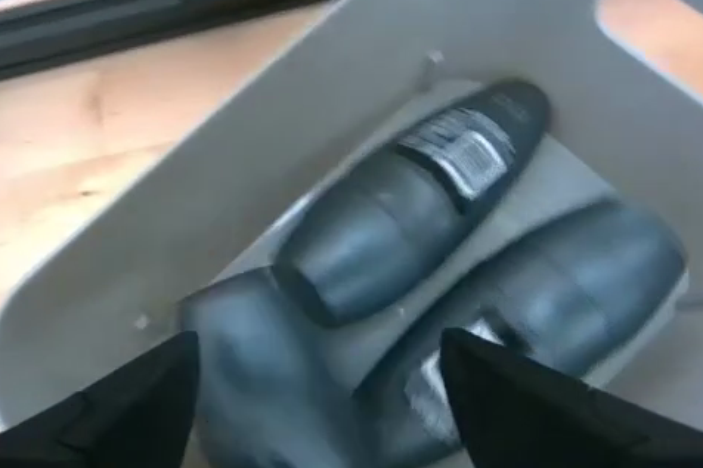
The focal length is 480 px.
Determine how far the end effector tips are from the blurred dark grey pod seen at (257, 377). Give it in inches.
~1.1 in.

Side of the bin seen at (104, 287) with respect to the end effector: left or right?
Left.

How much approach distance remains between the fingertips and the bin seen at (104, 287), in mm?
~18 mm.

